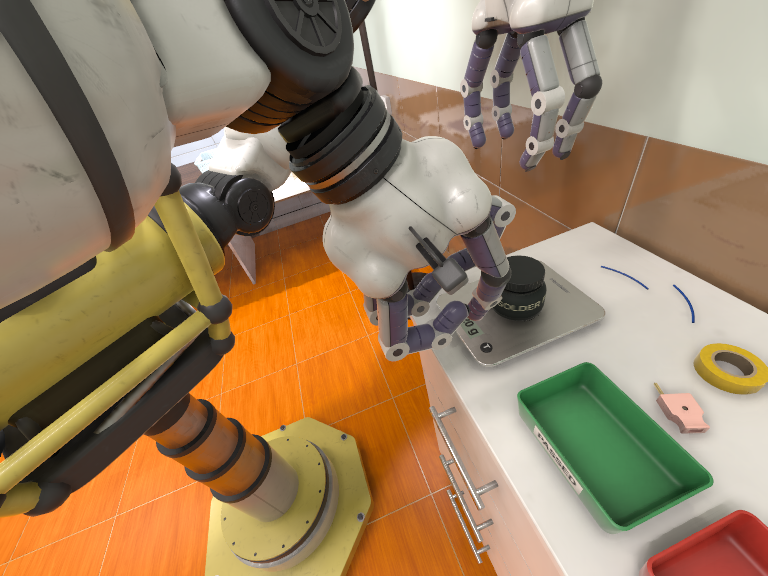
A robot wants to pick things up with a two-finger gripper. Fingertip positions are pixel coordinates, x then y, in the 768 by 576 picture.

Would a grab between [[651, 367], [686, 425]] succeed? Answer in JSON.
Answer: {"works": false, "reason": "finger_hits_object"}

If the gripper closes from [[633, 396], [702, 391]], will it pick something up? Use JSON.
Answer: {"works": true}

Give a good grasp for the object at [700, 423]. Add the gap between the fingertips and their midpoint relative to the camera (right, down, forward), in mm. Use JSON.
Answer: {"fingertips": [[651, 409], [703, 407]], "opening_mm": 55, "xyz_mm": [353, 145, 380]}

